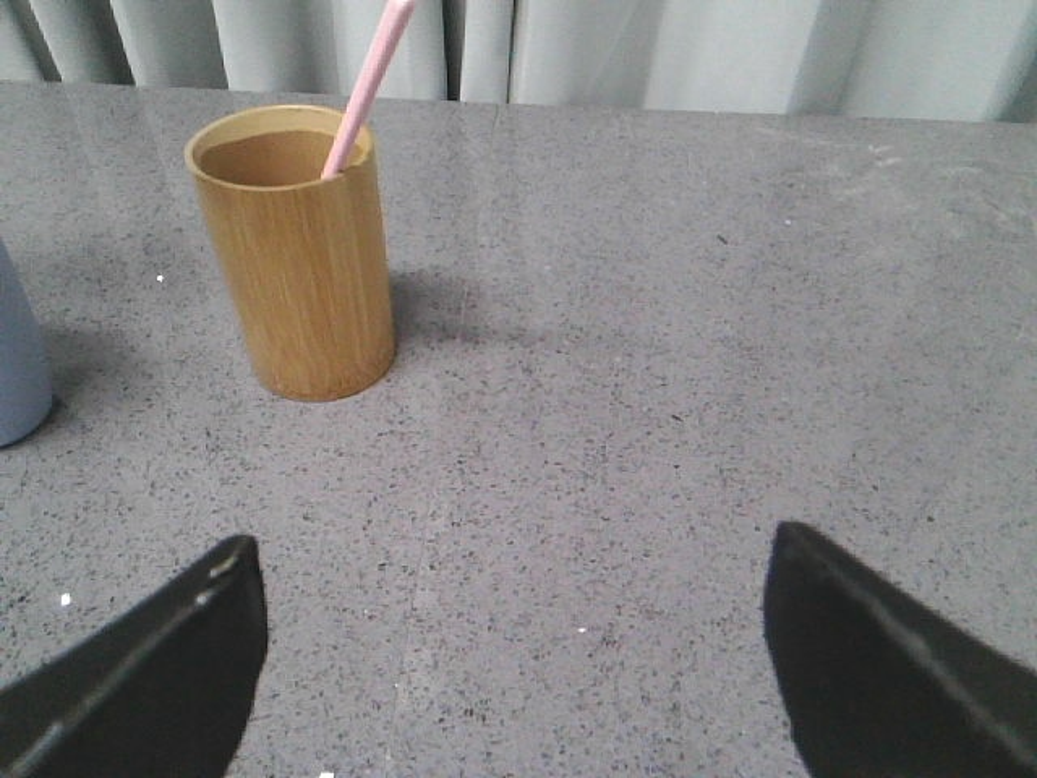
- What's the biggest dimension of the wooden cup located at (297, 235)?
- 0.147 m
